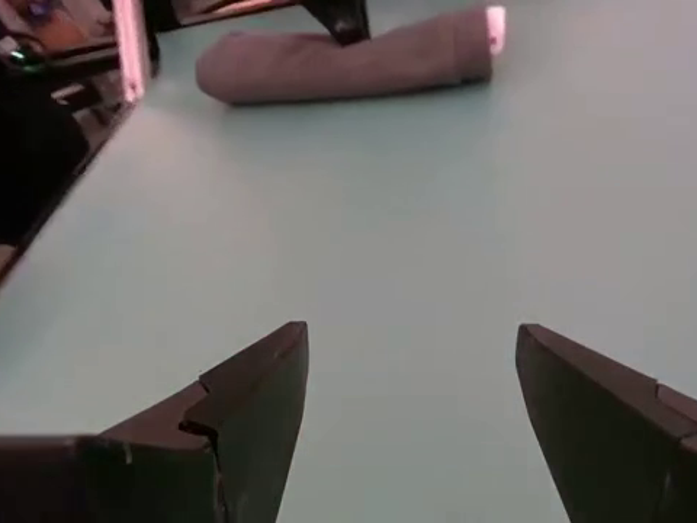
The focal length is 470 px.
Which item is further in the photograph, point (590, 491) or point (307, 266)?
point (307, 266)

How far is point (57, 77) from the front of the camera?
0.551 m

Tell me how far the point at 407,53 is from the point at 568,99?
13.2 cm

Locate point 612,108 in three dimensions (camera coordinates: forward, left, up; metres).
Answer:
(0.340, -0.196, 0.114)

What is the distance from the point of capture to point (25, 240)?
36.7cm

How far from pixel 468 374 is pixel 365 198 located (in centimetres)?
15.1

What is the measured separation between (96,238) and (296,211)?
15.1cm

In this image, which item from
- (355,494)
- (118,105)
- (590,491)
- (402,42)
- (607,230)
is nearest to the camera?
(590,491)

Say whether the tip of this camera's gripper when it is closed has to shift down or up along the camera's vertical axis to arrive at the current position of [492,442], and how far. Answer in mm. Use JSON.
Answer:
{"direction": "down", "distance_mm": 52}

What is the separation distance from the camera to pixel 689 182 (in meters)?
0.265

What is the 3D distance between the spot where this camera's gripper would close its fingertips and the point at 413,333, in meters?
0.126

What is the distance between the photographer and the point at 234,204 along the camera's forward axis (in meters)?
0.346

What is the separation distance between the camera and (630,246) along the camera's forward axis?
24.2cm

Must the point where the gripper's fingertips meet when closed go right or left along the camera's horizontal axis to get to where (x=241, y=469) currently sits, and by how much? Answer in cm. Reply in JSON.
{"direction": "left", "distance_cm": 2.9}

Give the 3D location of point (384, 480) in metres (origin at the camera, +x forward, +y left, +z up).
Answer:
(0.183, -0.014, -0.086)

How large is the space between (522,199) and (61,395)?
28.2 cm

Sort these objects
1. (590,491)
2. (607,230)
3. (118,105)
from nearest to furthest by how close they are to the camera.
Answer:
(590,491)
(607,230)
(118,105)

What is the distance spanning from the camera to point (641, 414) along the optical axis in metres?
0.063

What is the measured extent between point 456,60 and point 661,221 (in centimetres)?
19.6

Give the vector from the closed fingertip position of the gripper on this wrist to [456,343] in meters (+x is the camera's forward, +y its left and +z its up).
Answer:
(0.114, -0.037, -0.020)

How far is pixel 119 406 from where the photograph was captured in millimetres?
237

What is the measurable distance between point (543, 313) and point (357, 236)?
120mm

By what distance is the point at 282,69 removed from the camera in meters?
0.400

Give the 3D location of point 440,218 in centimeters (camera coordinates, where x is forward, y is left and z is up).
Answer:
(28.9, -5.7, 2.6)

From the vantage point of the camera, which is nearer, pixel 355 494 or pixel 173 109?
pixel 355 494

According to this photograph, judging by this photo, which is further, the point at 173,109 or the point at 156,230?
the point at 173,109

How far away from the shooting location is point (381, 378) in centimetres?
21.7
